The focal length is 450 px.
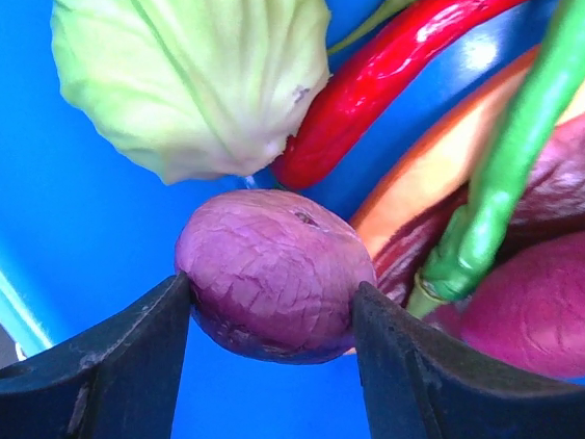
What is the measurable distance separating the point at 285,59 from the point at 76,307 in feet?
0.334

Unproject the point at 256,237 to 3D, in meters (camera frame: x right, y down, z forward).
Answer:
(-0.011, 0.005, 0.131)

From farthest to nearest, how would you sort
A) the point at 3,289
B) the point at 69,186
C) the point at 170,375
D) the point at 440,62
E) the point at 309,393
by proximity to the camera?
1. the point at 309,393
2. the point at 440,62
3. the point at 69,186
4. the point at 3,289
5. the point at 170,375

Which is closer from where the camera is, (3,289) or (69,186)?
(3,289)

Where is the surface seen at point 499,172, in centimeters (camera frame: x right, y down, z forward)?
(7.0, -1.6, 15.5)

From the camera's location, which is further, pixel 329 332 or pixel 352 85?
pixel 352 85

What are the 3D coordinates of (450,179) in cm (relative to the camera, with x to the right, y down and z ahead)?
(6.0, -1.5, 17.4)

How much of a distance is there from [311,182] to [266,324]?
8.4cm

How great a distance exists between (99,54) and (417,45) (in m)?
0.109

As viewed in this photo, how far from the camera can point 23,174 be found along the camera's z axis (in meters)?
0.142

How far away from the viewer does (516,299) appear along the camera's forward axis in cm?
15.2

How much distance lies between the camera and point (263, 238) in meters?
0.130

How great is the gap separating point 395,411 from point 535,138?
115mm

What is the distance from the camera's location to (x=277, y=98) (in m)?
0.146

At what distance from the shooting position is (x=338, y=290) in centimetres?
13.1

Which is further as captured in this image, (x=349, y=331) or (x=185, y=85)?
(x=185, y=85)

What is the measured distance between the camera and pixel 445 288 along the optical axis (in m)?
0.176

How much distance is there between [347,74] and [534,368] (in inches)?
4.87

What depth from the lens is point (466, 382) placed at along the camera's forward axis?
0.066 meters

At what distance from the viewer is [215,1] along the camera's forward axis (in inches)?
5.03

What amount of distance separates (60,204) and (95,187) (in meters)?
0.017

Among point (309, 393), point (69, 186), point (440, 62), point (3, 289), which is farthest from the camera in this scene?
point (309, 393)

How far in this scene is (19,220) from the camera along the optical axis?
0.135 metres
